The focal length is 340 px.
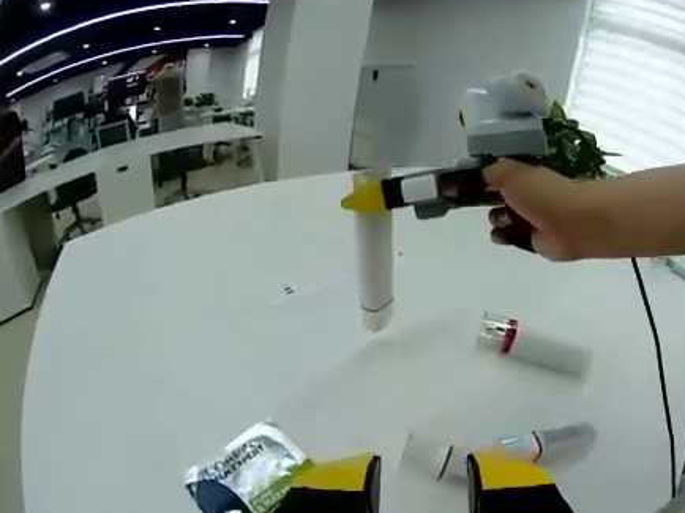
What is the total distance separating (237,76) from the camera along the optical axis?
15.637ft

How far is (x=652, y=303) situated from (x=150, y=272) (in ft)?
3.45

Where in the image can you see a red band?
[510, 335]

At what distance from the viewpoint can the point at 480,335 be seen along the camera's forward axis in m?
0.41

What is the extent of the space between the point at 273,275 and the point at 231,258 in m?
0.11

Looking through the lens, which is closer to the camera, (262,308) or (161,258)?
(262,308)

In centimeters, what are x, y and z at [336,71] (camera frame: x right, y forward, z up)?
(-12.2, 240.8, 148.8)

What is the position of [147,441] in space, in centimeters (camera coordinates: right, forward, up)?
(-21.8, 26.6, -17.5)

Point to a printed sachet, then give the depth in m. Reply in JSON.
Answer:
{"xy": [247, 479], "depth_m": 0.244}

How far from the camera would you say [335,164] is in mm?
2805

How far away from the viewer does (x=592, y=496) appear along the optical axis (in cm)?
19.3

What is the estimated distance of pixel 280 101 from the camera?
2.34 meters

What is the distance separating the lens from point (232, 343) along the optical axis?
40.0 centimetres

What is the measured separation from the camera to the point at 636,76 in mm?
1287

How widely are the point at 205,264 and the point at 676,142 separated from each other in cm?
242.3

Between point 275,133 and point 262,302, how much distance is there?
2304mm

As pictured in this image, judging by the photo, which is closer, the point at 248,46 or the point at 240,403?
the point at 240,403

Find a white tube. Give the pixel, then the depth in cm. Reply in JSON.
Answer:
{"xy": [373, 270], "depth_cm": 35.6}

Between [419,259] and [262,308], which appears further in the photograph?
[419,259]

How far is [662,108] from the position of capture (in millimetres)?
1201
